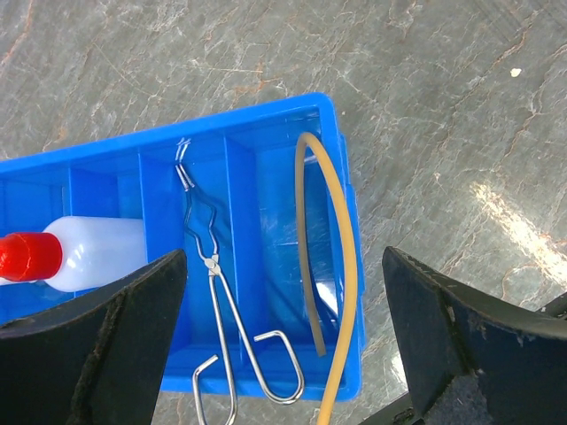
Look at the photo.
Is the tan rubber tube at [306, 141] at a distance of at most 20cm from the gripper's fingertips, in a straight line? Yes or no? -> yes
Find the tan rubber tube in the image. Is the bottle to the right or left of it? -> left
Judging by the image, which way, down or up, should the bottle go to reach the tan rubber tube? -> up
